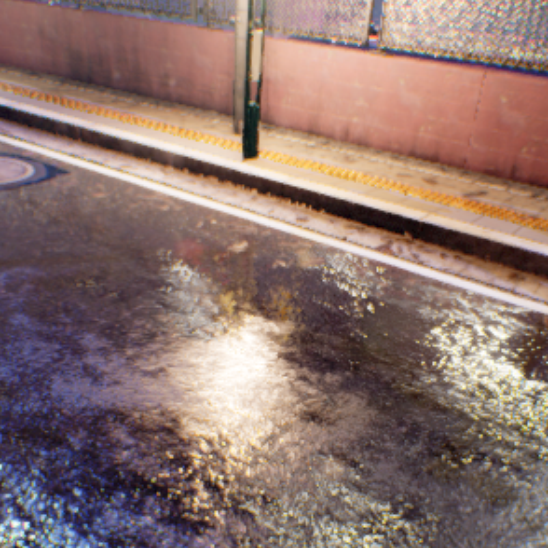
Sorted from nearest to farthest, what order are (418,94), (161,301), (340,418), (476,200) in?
(340,418)
(161,301)
(476,200)
(418,94)

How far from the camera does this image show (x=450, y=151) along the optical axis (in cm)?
660

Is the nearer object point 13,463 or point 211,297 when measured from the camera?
point 13,463

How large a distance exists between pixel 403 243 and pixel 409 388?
2189 millimetres

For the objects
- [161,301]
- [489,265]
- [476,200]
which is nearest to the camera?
[161,301]

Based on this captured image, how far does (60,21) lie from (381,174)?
6111 millimetres

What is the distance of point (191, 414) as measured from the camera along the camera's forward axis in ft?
8.66

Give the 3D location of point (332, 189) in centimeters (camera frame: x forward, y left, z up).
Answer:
(555, -56, 74)

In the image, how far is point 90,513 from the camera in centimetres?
207

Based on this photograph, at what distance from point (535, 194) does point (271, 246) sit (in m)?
3.02

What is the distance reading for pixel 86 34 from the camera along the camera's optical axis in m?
9.47

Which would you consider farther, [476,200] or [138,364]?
[476,200]

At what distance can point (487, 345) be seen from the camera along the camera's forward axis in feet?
11.2

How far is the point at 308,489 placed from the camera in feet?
7.33

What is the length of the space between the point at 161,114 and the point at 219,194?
9.59 ft

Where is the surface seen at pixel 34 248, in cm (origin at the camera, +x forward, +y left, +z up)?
(428, 162, 14)

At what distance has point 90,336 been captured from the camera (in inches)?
127

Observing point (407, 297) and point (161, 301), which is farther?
point (407, 297)

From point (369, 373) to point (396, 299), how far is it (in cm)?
101

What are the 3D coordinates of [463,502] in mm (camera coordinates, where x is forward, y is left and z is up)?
(2208, -749, -903)

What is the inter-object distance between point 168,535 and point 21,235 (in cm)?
309

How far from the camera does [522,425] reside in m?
2.70

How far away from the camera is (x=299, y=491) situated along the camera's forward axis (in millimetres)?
2224
